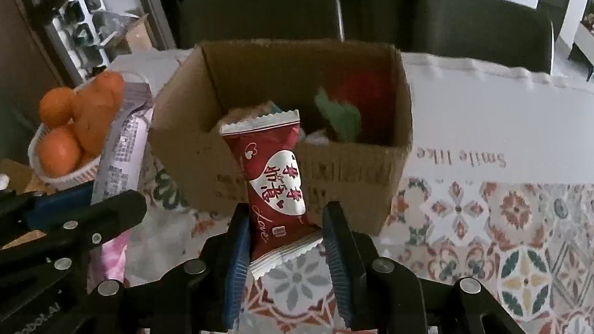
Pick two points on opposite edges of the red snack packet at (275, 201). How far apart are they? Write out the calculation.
Real span ≈ 6.1 cm
Opposite edges: (258, 117), (288, 259)
Span in pixels = √((288 − 258)² + (259 − 117)²) = 145 px
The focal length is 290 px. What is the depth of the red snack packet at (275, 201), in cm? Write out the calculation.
Depth = focal length × real span ÷ span in pixels = 290 × 6.1 ÷ 145 = 12.2 cm
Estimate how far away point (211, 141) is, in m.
0.23
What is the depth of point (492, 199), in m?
0.30
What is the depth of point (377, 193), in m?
0.23
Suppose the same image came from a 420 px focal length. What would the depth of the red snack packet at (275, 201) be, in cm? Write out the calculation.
Depth = focal length × real span ÷ span in pixels = 420 × 6.1 ÷ 145 = 17.7 cm
